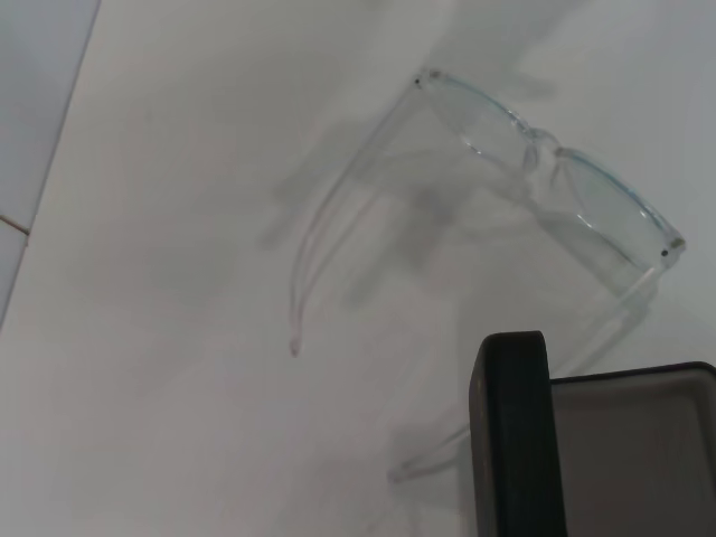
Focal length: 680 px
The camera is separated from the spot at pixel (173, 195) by 43.1cm.
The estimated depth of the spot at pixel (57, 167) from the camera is 46.8cm.
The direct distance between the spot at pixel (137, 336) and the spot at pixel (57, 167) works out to 15.1cm.
